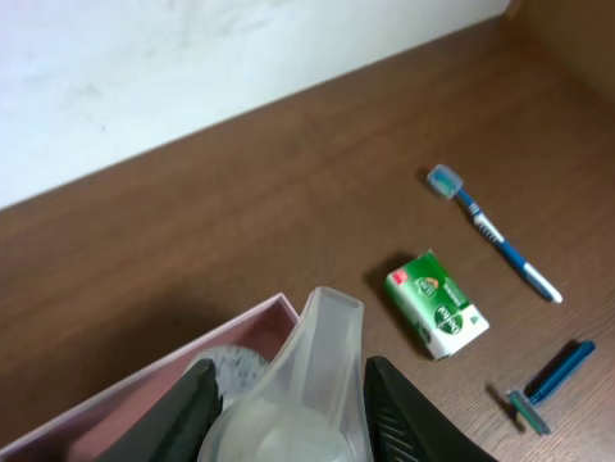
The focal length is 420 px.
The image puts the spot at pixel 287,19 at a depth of 0.42 meters.
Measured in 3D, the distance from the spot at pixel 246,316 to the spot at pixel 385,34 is 0.43 meters.
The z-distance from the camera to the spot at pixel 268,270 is 0.40 meters.
